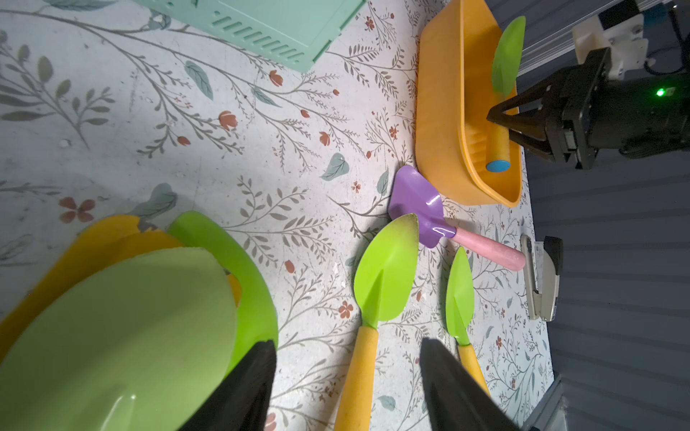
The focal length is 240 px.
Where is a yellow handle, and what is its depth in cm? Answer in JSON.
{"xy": [353, 418], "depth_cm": 16.0}
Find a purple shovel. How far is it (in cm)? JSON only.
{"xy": [415, 196], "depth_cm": 26.9}
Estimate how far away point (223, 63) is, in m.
0.16
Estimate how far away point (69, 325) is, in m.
0.09
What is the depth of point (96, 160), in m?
0.12
